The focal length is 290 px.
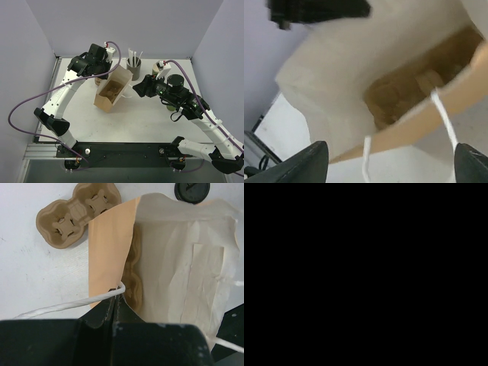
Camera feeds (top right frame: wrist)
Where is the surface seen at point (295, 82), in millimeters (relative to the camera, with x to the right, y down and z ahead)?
(-80, -9, 342)

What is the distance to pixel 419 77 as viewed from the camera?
463 millimetres

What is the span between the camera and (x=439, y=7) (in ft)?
1.07

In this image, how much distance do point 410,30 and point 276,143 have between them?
50.3 centimetres

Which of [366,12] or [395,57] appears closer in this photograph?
[366,12]

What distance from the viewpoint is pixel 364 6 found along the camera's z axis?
11.55 inches

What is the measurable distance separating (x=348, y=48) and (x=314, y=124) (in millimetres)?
100

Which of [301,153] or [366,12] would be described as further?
[366,12]

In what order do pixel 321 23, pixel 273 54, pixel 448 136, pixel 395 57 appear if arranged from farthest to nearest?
pixel 273 54
pixel 448 136
pixel 395 57
pixel 321 23

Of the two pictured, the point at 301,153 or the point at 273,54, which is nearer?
the point at 301,153

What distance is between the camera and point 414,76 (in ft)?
1.53

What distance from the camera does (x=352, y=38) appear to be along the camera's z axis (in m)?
0.34

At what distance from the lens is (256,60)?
2.597 ft

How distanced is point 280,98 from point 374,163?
0.36 meters

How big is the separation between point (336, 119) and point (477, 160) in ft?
0.95

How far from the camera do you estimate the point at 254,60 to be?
78.8 cm

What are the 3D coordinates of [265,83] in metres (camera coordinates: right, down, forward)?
(-0.274, -0.020, 0.833)

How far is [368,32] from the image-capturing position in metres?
0.34

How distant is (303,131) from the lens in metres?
0.70

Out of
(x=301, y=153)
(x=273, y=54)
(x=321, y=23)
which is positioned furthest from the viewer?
(x=273, y=54)

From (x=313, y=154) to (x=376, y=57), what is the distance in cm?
28.3

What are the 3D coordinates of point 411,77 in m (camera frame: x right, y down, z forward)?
(0.074, -0.023, 0.467)

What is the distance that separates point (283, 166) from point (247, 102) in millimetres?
764
